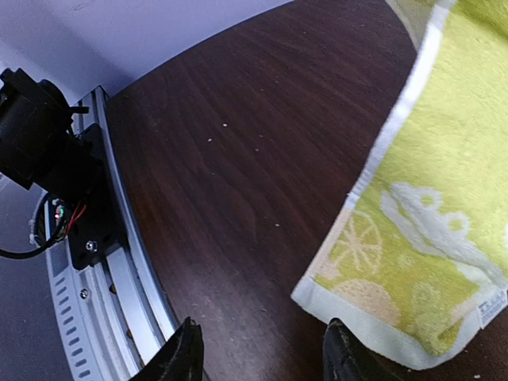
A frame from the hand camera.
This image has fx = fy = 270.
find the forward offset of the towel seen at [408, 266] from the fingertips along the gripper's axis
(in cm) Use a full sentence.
Measured along the approach axis, the fingertips are short of the towel seen at [408, 266] by 6cm.
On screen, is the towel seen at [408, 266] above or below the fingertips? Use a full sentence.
In the photo, the towel seen at [408, 266] is above the fingertips.
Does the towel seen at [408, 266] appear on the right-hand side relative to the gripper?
yes
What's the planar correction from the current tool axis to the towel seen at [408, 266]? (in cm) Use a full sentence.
The sideways and vertical offset from the gripper's axis to the towel seen at [408, 266] is 10cm to the right and 3cm down.
